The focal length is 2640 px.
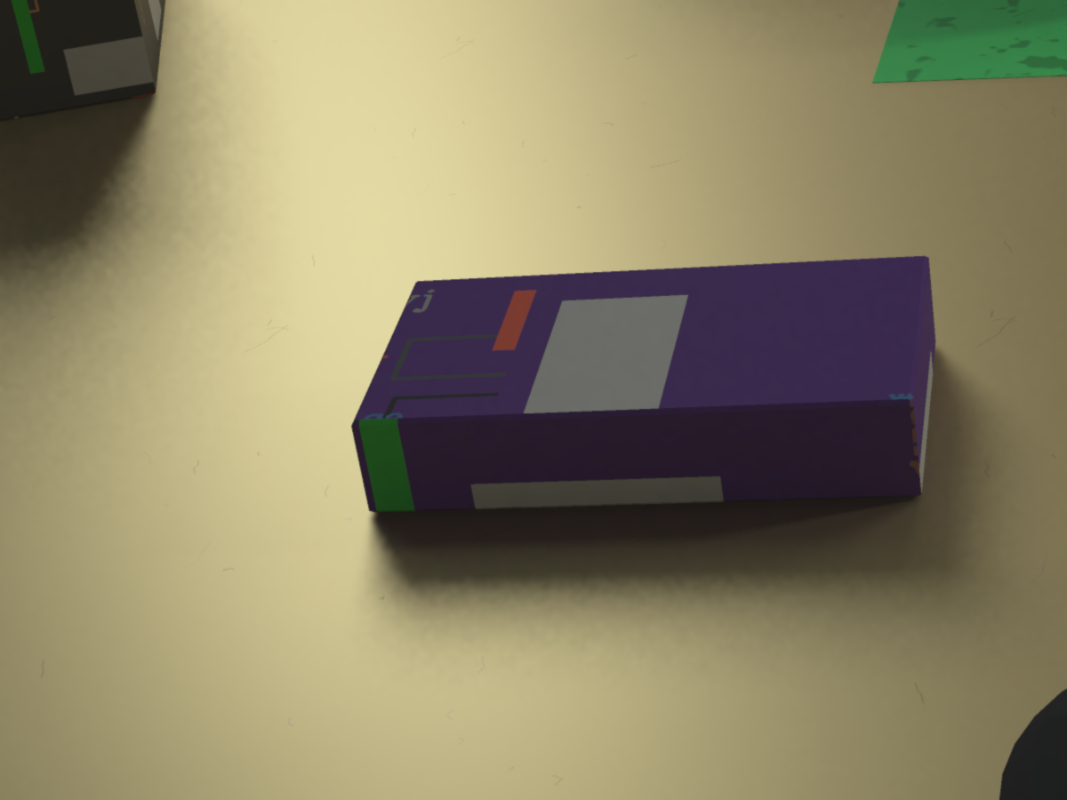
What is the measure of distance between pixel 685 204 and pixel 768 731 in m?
0.197

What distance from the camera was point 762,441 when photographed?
47.5 cm

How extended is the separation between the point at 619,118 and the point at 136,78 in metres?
0.138

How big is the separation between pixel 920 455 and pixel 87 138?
0.286 m

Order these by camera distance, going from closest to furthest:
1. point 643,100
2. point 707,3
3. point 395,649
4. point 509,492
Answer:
point 395,649 < point 509,492 < point 643,100 < point 707,3

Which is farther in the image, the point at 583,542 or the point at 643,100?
the point at 643,100

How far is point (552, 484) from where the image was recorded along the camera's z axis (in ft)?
1.600

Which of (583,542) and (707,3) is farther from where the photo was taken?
(707,3)

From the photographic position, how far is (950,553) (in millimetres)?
459

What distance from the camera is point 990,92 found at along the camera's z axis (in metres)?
0.623

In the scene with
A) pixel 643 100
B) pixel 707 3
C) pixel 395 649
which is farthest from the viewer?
pixel 707 3

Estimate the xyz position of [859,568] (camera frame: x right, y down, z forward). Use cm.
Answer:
(5.7, 2.9, 45.9)

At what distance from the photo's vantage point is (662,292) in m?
0.515

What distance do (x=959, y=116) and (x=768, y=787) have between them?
0.248 metres

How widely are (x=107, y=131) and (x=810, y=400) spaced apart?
275 mm

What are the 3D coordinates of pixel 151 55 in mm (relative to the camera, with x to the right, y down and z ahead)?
(-102, -92, 704)

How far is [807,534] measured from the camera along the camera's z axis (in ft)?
1.544

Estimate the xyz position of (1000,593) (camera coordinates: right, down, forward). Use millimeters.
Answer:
(79, 33, 446)

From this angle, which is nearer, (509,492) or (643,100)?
(509,492)

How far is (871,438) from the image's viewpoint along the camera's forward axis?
0.471 metres

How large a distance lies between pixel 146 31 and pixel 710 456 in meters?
0.282

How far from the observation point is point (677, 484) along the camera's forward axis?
0.483 meters

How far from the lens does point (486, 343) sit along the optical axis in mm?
508
